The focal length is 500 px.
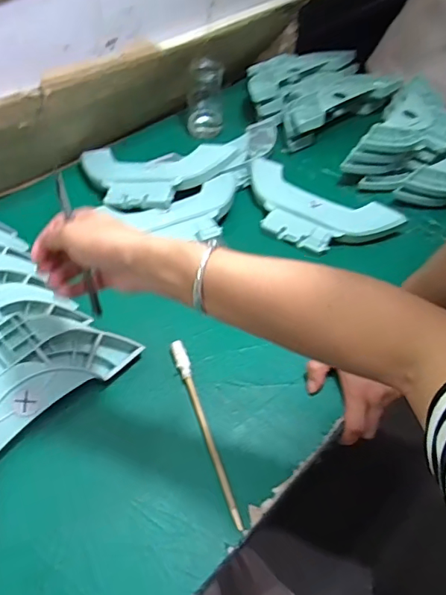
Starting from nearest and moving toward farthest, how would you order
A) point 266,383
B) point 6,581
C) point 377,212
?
point 6,581, point 266,383, point 377,212

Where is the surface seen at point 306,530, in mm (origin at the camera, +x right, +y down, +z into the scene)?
(199, 550, 1180)

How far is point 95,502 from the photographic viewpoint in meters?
0.476

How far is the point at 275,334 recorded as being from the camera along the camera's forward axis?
1.213 ft

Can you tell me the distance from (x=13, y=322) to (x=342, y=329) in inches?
13.65

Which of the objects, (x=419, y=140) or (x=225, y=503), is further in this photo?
(x=419, y=140)

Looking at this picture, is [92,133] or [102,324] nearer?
[102,324]

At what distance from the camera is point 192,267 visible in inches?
15.02

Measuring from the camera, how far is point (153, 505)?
476 mm

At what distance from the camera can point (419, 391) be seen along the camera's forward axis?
318 mm

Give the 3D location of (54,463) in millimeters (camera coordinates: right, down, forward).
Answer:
(-165, 162, 494)

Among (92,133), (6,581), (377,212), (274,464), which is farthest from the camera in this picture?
(92,133)

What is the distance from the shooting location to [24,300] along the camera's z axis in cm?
55.4

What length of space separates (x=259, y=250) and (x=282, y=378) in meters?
0.215

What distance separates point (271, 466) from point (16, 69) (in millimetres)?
562

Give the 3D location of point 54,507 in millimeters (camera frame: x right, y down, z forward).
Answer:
(-156, 195, 469)

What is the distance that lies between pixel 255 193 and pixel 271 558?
0.820 m

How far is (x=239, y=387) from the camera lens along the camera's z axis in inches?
22.00

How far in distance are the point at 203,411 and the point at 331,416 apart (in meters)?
0.138

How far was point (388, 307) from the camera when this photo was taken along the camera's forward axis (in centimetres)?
32.1

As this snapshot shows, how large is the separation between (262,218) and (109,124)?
0.982 ft

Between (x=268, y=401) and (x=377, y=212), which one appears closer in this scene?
(x=268, y=401)

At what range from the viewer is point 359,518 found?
111.8 cm
